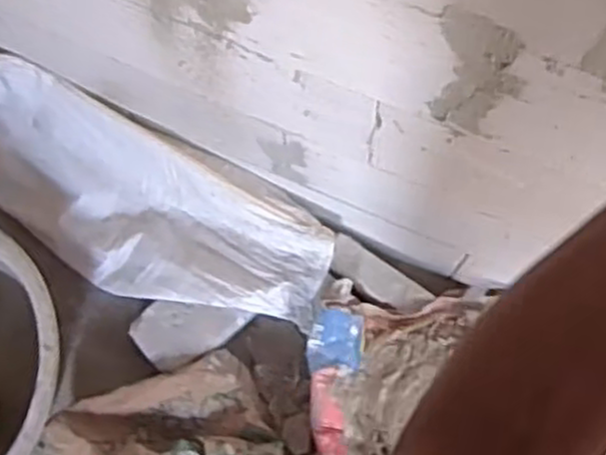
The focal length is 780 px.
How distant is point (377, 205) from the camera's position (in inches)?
46.22

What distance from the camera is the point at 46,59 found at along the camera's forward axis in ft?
4.185

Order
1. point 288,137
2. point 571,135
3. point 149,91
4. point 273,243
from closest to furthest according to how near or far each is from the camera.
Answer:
point 571,135 → point 288,137 → point 149,91 → point 273,243

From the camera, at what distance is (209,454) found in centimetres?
131.8

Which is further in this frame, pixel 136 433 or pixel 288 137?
pixel 136 433

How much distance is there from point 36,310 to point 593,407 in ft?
3.618

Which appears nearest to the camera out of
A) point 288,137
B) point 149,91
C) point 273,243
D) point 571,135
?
point 571,135

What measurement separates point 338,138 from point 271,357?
1.880ft

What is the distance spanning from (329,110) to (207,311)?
55.5 cm

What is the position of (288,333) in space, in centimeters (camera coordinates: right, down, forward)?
(-2.6, 19.9, 146.7)

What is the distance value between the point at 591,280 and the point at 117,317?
1.229 meters

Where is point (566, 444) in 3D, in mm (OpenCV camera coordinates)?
(100, 82, 295)

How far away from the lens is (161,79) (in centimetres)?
116.0

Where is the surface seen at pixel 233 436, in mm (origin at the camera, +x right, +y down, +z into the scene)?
(-116, 350, 1309)

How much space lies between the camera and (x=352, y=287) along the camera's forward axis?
1345 mm

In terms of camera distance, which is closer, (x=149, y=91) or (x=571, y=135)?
(x=571, y=135)

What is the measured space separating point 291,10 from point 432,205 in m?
0.410

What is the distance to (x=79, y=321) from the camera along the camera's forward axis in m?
1.484

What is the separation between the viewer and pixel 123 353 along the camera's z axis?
141.7 centimetres

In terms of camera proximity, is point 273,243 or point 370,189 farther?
point 273,243

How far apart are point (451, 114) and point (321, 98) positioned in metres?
0.180

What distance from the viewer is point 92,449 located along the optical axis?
4.219 ft

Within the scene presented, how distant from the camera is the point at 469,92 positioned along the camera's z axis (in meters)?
0.760
